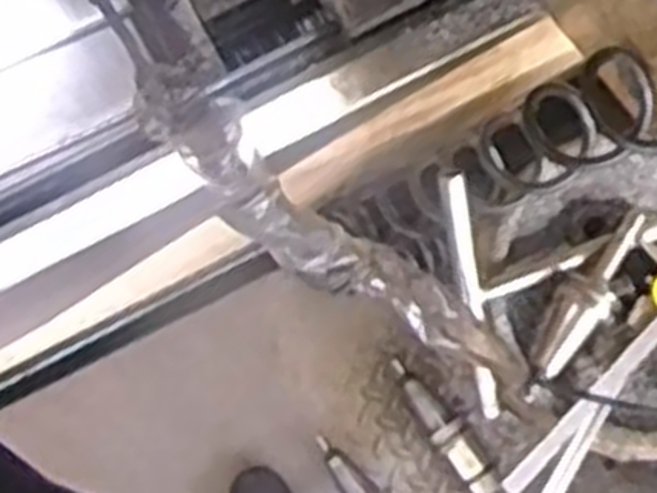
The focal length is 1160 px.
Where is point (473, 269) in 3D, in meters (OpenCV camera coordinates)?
(0.132, 0.021, 1.057)

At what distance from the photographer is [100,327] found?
1.353m

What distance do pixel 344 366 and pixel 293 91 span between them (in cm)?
51.4

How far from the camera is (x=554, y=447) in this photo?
1060 millimetres

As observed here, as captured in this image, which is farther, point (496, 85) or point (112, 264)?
point (496, 85)

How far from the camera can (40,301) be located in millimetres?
1012

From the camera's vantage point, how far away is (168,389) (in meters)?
1.409

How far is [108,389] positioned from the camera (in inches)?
55.27

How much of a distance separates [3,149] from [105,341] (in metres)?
0.277

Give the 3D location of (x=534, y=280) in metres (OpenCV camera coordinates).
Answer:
(0.194, 0.031, 1.092)

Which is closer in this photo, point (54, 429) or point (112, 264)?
point (112, 264)

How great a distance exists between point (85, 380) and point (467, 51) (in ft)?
2.203

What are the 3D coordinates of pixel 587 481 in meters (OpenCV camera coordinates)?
(0.306, 0.277, 1.394)

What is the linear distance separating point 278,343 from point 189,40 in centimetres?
38.3

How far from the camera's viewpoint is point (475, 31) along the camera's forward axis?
96.7 centimetres

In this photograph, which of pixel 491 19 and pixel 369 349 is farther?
pixel 369 349

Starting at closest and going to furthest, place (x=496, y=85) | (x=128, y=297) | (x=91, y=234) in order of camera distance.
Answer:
1. (x=91, y=234)
2. (x=496, y=85)
3. (x=128, y=297)

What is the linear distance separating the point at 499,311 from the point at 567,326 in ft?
0.213

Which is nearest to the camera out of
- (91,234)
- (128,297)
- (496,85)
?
(91,234)

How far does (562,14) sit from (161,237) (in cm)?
38.9

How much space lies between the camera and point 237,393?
4.619 ft

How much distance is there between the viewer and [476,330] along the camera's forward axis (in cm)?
101.8

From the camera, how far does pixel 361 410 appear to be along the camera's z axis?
1413mm
